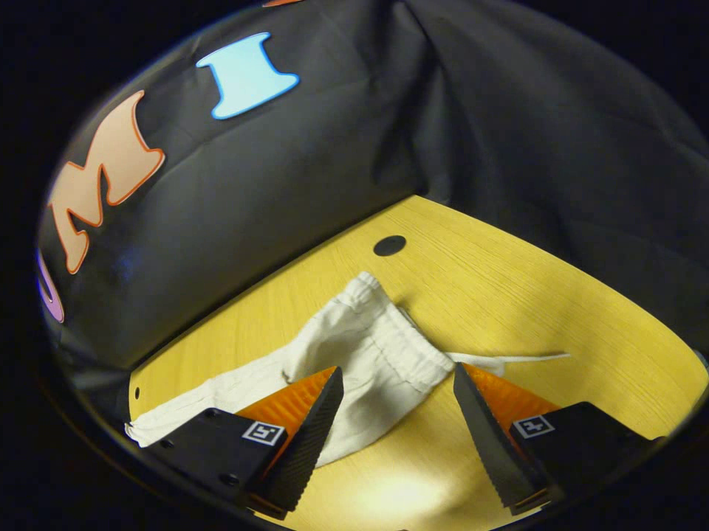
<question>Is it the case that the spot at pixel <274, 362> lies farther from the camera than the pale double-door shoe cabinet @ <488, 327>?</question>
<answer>no pale double-door shoe cabinet visible</answer>
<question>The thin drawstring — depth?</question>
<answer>roughly 16.0 centimetres</answer>
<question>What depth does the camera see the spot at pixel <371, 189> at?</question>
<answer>roughly 44.9 centimetres</answer>
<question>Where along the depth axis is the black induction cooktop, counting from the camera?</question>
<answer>no black induction cooktop visible</answer>
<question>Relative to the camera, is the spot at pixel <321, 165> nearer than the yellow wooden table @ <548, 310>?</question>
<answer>no</answer>
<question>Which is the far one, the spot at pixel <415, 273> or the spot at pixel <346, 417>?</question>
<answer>the spot at pixel <415, 273></answer>
